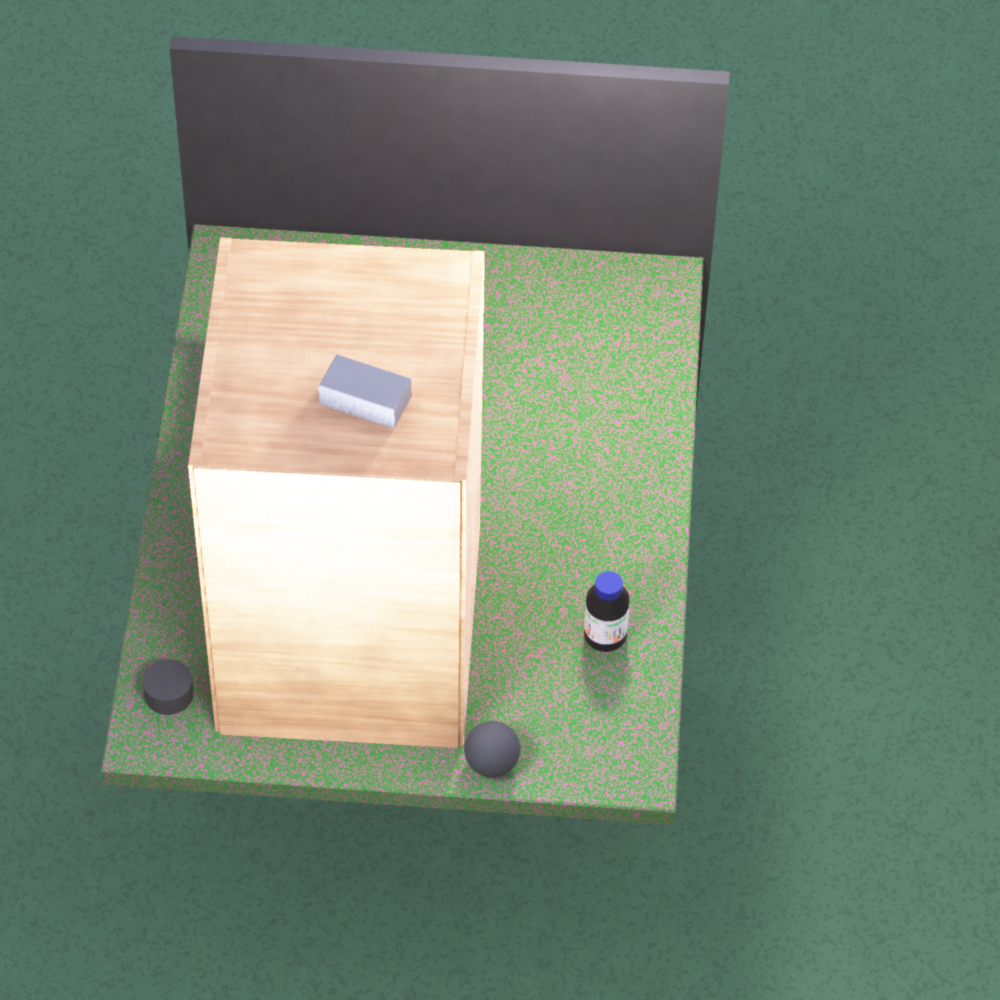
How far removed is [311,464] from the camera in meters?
3.251

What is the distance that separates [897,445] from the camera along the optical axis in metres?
5.003

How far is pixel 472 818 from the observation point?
4610mm

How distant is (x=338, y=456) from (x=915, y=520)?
6.016ft

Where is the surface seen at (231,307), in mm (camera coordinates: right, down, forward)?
(-270, -193, 3366)

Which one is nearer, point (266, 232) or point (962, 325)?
point (266, 232)

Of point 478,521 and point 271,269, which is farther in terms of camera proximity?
point 478,521

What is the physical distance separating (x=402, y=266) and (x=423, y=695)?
46.8 centimetres

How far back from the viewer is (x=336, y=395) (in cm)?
327.2

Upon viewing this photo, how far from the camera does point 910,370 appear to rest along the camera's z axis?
5.088 meters

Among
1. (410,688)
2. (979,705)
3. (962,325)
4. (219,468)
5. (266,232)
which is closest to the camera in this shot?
(219,468)

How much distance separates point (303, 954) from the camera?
14.703ft

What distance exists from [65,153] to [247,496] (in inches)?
85.26

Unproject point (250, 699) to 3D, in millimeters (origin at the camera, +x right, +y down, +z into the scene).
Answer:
(-266, 213, 3573)

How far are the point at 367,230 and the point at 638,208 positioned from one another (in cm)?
33.3

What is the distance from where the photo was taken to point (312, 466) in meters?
3.250

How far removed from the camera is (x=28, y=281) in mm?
5168
